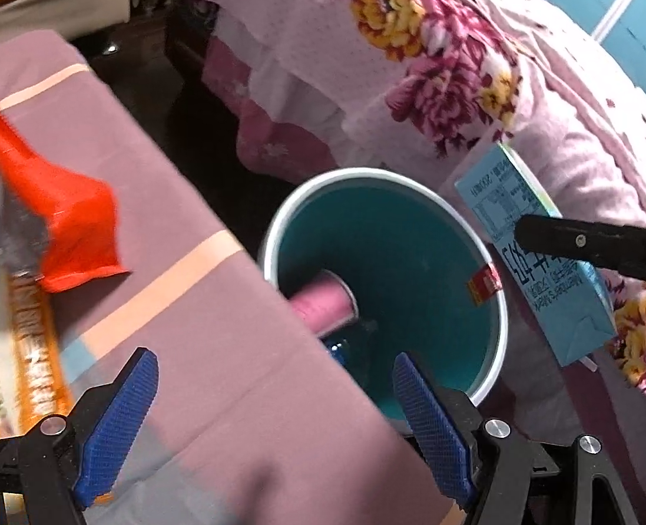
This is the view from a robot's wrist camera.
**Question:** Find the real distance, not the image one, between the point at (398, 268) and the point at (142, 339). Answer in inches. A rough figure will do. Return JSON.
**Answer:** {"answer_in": 13}

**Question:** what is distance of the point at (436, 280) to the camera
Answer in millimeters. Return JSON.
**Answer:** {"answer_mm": 389}

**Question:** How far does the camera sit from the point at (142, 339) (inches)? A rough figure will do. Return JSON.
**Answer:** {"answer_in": 6}

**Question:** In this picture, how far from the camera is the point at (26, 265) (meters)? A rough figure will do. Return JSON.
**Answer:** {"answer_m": 0.10}

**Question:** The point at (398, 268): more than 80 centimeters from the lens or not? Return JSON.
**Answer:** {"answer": false}

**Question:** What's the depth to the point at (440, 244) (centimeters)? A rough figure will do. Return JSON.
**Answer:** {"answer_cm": 37}

